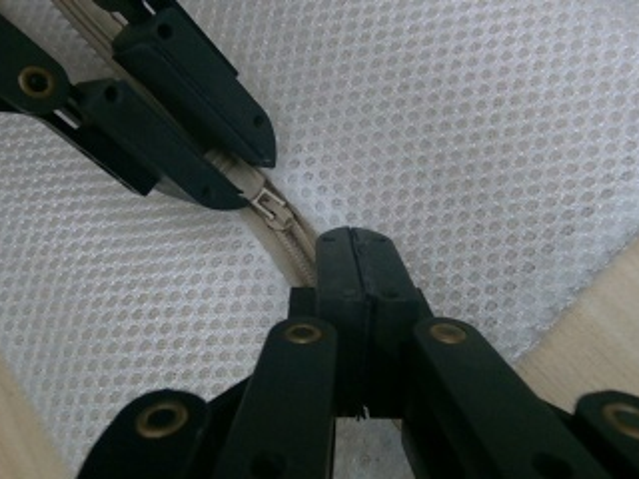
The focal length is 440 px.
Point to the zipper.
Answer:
[284, 234]

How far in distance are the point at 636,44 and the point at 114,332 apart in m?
0.163

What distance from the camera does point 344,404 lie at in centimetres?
7.5

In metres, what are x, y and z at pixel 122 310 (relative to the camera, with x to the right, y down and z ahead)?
(-0.055, 0.020, 0.119)

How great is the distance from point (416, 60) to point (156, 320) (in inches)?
4.05

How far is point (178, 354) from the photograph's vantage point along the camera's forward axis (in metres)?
0.112

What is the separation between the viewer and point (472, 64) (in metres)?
0.122

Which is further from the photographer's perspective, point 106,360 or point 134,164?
point 106,360

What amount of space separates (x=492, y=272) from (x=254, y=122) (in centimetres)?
7.2

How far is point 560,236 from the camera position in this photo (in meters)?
0.112

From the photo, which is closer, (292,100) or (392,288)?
(392,288)

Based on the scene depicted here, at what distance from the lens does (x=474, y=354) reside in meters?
0.062

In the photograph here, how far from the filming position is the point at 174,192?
10.0 centimetres

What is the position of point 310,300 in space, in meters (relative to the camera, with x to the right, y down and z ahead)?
(-0.002, 0.011, 0.081)

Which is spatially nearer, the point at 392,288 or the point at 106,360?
the point at 392,288

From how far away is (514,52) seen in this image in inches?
4.80

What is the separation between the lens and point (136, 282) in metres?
0.121

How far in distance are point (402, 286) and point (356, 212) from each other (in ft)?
0.152

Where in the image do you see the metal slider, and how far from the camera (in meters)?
(272,206), 0.119 meters
